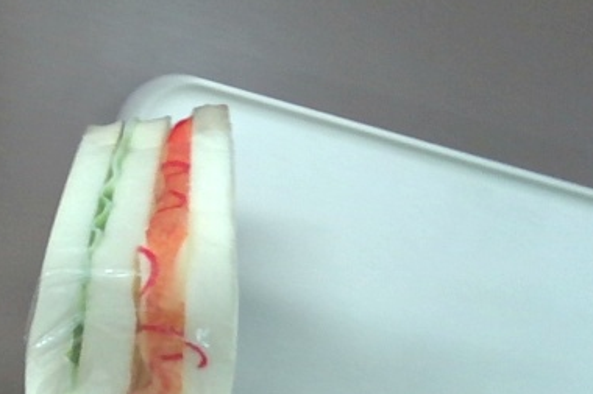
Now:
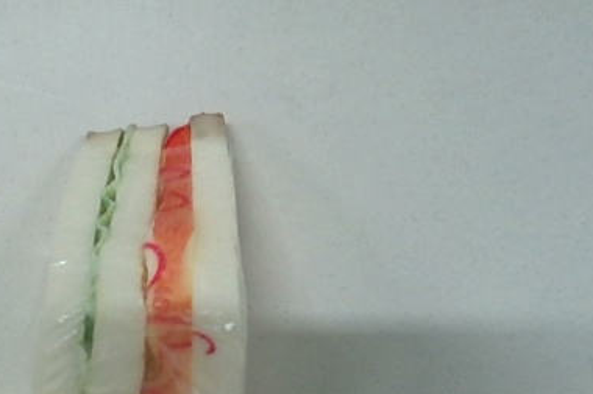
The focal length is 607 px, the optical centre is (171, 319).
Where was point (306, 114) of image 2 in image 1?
[501, 302]
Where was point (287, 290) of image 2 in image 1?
[455, 393]
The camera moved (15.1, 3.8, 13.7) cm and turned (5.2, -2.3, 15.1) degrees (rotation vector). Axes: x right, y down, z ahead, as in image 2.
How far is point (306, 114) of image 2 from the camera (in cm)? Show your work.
Same point in image 1: (501, 302)
Lens distortion: small
Corrected for the turn = (501, 302) rotated by (-5.2, 2.3, -15.1) degrees = (522, 266)
Parallax in x = 522 − 306 = 216 px
Pixels from centre = 522 − 171 = 351 px
Depth = (focal length × move right − pixels from centre × move ahead) / parallax = (607 × 15.1 − 351 × 13.7) / 216 = (9165.7 − 4808.7) / 216 = 4357 / 216 = 20.2 cm
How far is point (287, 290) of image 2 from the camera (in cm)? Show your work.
Same point in image 1: (455, 393)
Lens distortion: small
Corrected for the turn = (455, 393) rotated by (-5.2, 2.3, -15.1) degrees = (505, 368)
Parallax in x = 505 − 287 = 218 px
Pixels from centre = 505 − 171 = 334 px
Depth = (focal length × move right − pixels from centre × move ahead) / parallax = (607 × 15.1 − 334 × 13.7) / 218 = (9165.7 − 4575.8) / 218 = 4589.9 / 218 = 21.1 cm
